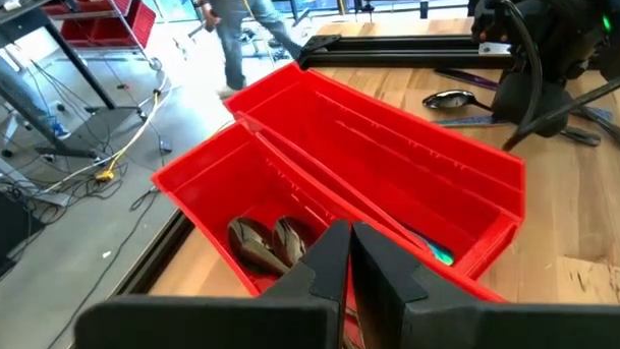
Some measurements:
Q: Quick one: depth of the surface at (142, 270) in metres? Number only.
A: 0.34
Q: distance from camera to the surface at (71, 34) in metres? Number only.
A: 3.32
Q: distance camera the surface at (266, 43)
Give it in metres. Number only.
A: 3.23
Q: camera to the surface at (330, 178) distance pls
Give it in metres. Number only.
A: 0.26
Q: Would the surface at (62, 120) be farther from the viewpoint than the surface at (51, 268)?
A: Yes.
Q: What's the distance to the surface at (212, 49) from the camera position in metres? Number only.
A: 3.54
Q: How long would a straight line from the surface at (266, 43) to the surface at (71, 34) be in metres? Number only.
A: 1.94
